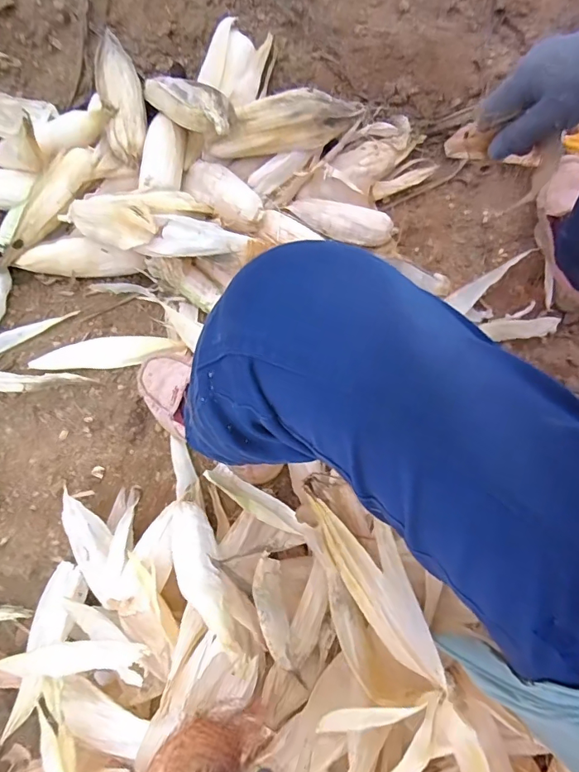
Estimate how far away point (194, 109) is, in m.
0.671
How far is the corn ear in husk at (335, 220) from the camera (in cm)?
74.8
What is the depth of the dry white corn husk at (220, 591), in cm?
50.9
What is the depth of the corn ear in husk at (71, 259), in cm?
72.2
